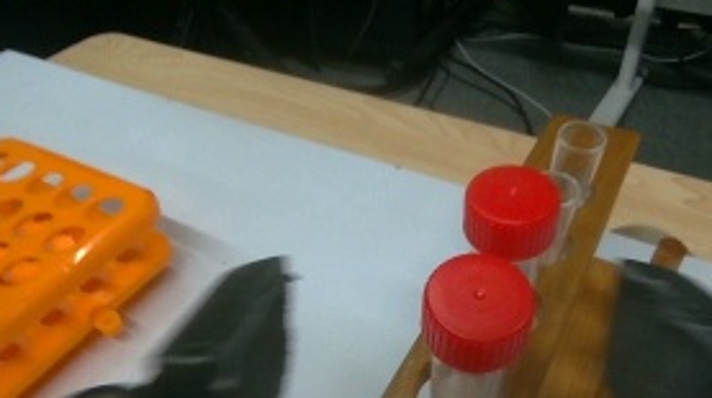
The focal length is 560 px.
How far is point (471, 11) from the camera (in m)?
1.893
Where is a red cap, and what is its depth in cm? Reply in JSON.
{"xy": [479, 291], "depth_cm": 10.4}
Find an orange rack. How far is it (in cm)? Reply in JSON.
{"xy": [1, 252], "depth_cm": 24.4}
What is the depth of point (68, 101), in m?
0.427
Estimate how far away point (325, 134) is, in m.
0.415
